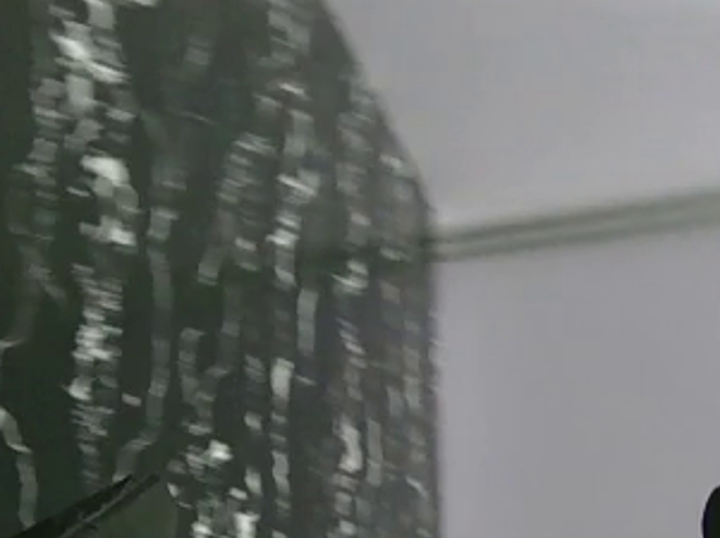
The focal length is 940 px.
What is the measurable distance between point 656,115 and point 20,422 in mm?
712

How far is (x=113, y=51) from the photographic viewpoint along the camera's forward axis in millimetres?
460

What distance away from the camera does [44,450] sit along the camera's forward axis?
359mm

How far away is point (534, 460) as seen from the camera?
94.7 centimetres

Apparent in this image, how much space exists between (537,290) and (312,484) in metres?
0.504

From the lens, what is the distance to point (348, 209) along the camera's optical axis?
0.761m

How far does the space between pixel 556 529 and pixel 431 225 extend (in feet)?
1.181

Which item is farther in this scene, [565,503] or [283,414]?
[565,503]

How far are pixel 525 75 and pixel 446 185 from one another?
194mm

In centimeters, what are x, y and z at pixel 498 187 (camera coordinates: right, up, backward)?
(15.2, 8.7, -102.2)

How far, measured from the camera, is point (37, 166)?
15.29 inches

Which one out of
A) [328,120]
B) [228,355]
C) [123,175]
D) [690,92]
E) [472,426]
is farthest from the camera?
[472,426]

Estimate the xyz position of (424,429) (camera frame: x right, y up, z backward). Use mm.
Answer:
(63, -154, -888)

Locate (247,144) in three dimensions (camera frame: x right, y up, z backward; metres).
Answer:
(-0.067, 0.074, -0.592)

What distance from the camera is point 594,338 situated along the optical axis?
0.988m

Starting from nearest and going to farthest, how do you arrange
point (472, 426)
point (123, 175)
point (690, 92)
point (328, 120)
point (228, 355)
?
point (123, 175) < point (228, 355) < point (328, 120) < point (690, 92) < point (472, 426)

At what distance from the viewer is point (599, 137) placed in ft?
3.061

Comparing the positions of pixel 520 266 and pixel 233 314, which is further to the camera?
pixel 520 266

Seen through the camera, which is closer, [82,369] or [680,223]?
[82,369]

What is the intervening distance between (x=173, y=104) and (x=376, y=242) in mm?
346

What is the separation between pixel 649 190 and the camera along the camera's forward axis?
101.1 cm

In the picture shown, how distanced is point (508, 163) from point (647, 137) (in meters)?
0.143

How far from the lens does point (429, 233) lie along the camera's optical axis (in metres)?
1.034
